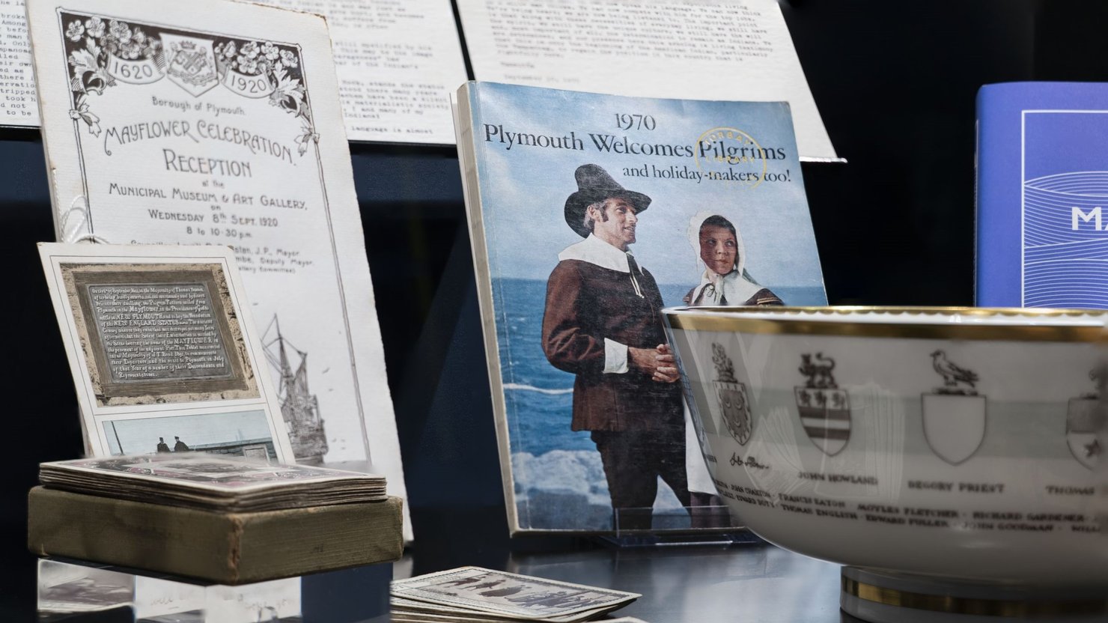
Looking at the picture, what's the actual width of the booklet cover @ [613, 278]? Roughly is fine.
Maybe 17 cm.
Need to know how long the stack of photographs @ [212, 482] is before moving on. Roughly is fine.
around 13 cm
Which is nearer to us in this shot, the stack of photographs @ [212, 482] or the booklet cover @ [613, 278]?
The stack of photographs is nearer the lens.
